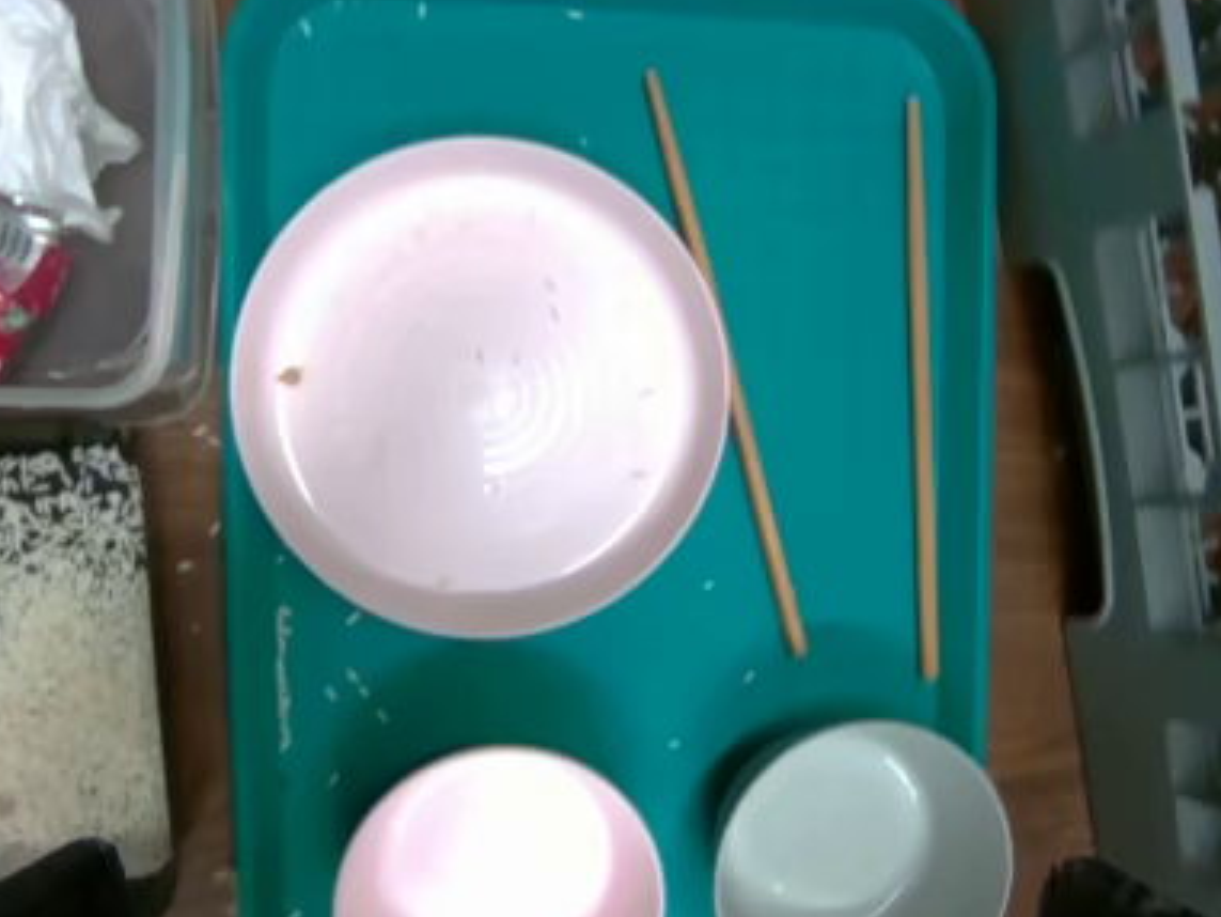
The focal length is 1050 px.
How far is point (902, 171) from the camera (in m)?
0.428
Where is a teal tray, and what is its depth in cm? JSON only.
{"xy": [398, 46], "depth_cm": 39.7}
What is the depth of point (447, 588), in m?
0.409
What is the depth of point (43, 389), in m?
0.374
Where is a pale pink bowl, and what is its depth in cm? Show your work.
Position in the image: (504, 876)
Edge pixels: (338, 908), (661, 908)
Apparent size = 661 - 338 = 323 px
Physical size ≈ 11.8 cm
Depth = focal length × physical size / apparent size = 1050 × 11.8 / 323 = 38.4 cm
